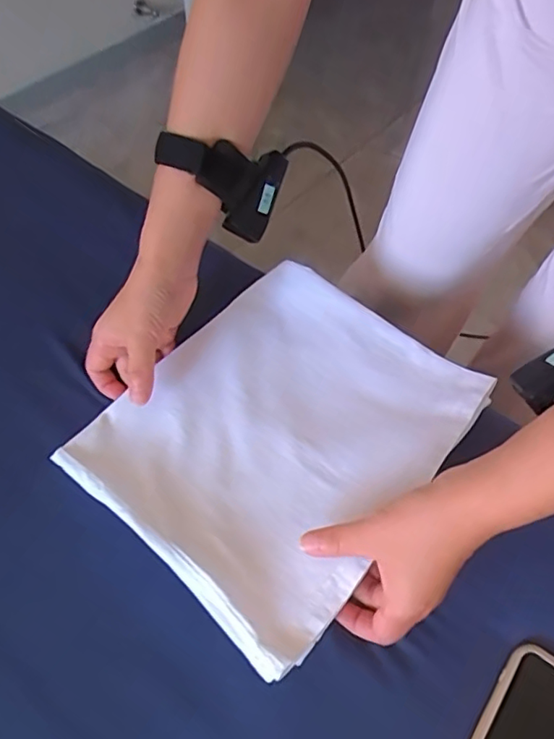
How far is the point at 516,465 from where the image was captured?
0.30 metres

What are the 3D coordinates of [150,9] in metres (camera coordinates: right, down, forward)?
(-0.383, -1.086, 1.671)

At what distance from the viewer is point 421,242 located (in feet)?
1.77

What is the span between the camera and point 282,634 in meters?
0.33

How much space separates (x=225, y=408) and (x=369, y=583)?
0.17 m

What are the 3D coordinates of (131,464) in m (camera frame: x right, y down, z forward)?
(-0.108, 0.071, 0.412)

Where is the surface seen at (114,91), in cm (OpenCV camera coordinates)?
(-47.0, -80.5, 160.2)

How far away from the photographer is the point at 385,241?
0.58 metres

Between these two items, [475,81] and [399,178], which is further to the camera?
[399,178]

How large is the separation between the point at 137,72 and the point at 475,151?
1495 millimetres

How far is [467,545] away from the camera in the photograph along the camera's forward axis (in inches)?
12.39

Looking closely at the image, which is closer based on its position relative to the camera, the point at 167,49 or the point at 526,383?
the point at 526,383

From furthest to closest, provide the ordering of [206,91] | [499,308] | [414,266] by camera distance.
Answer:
[499,308]
[414,266]
[206,91]

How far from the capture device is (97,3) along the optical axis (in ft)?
4.97

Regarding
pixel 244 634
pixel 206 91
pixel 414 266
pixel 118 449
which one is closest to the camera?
pixel 244 634

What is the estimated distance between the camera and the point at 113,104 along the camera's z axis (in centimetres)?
160.1

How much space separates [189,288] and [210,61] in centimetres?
16.0

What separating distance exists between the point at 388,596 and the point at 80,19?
167.4 cm

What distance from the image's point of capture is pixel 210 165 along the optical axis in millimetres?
394

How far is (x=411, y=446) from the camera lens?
0.42 metres

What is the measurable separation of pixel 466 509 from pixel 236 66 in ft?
1.03

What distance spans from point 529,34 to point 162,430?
16.30 inches
